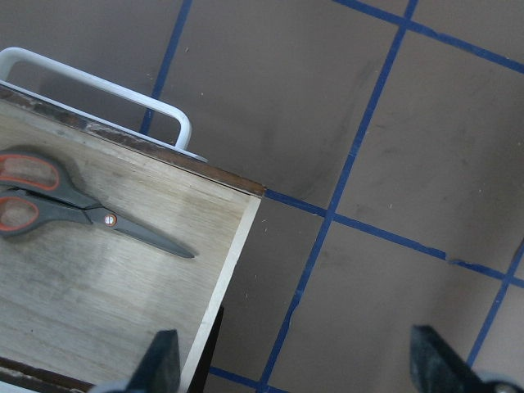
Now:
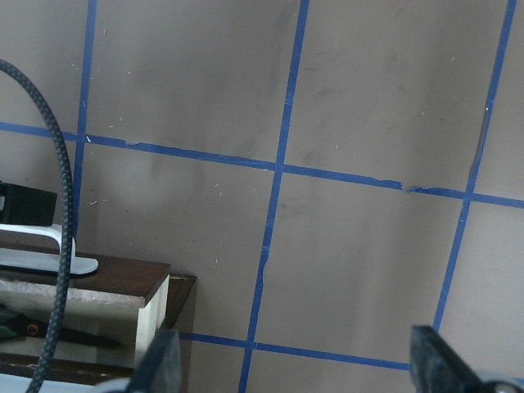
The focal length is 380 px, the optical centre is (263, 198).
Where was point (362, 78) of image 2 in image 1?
[428, 145]
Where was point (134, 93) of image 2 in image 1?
[202, 115]
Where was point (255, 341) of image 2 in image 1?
[269, 383]
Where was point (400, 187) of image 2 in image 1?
[444, 258]
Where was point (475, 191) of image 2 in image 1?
[515, 275]
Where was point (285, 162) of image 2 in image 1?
[336, 211]
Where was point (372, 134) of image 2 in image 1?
[427, 201]
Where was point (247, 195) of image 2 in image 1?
[292, 236]
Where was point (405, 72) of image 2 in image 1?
[471, 148]
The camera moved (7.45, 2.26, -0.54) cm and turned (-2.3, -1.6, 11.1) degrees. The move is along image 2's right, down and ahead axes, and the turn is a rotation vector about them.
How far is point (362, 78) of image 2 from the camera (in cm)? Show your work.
Match in image 1: (428, 145)
Lens distortion: small
Without the rotation = (428, 145) rotated by (2.3, 1.6, -11.1) degrees = (427, 96)
Disparity in x = 427 - 362 = 65 px
Pixels from centre = 427 - 263 = 164 px
Depth = (focal length * move right - pixels from centre * move ahead) / disparity = (380 * 7.45 - 164 * (-0.54)) / 65 = (2831 - (-88.56)) / 65 = 2919.56 / 65 = 44.9 cm
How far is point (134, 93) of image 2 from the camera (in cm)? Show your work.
Match in image 1: (202, 115)
Lens distortion: small
Without the rotation = (202, 115) rotated by (2.3, 1.6, -11.1) degrees = (196, 112)
Disparity in x = 196 - 134 = 62 px
Pixels from centre = 196 - 263 = -67 px
Depth = (focal length * move right - pixels from centre * move ahead) / disparity = (380 * 7.45 - (-67) * (-0.54)) / 62 = (2831 - 36.18) / 62 = 2794.82 / 62 = 45.1 cm
